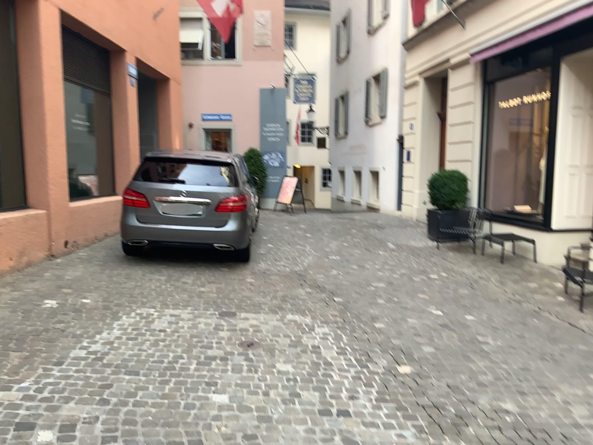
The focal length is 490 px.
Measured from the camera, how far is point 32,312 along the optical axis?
4.25 metres

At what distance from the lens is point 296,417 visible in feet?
9.56

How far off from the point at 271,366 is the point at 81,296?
2.31 m

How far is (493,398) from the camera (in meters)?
3.42

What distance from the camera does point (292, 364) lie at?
12.1 ft

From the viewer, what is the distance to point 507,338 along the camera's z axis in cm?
464

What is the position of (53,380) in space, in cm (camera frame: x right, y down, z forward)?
(-148, 98, 306)

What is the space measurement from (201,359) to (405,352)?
169 cm

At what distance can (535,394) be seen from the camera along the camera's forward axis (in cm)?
354

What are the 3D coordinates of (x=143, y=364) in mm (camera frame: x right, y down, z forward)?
(-1035, 987, 3439)

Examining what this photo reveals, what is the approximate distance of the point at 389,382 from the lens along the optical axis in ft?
11.6

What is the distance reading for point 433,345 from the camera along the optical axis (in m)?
4.32

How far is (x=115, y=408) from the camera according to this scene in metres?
2.81

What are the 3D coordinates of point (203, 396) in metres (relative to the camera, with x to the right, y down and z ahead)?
(-0.55, 1.08, 3.06)
